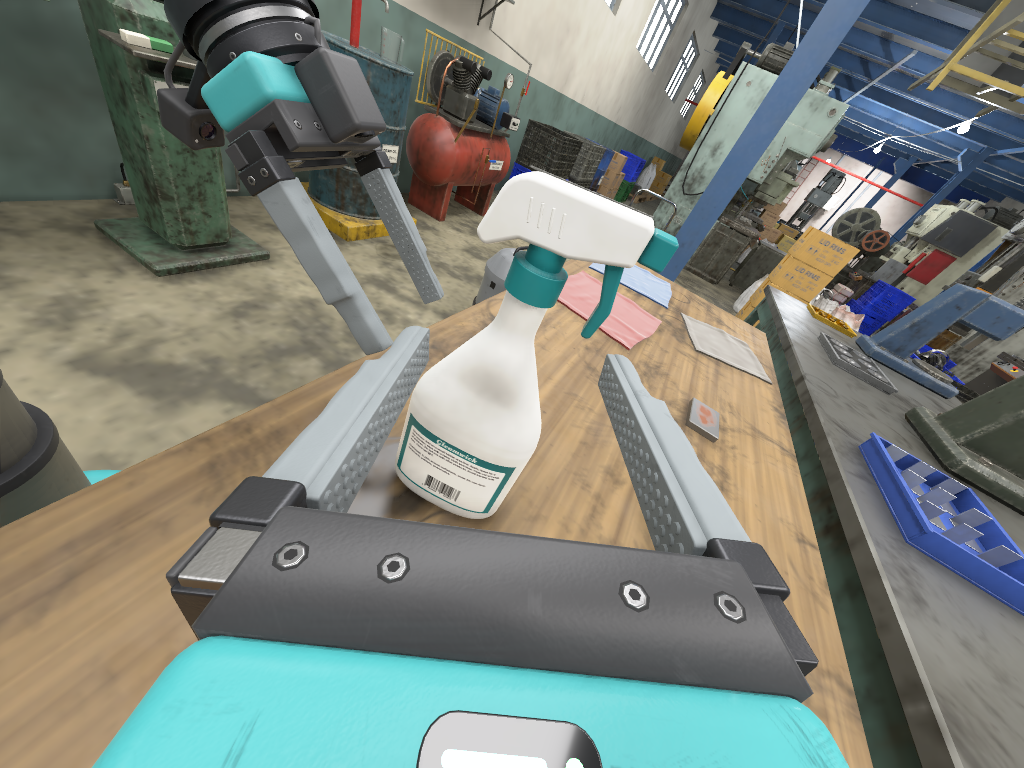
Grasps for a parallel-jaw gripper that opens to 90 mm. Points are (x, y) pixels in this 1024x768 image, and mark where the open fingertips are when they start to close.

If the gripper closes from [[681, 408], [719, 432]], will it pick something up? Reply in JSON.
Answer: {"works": true}

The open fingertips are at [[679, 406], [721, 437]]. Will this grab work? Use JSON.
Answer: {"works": true}

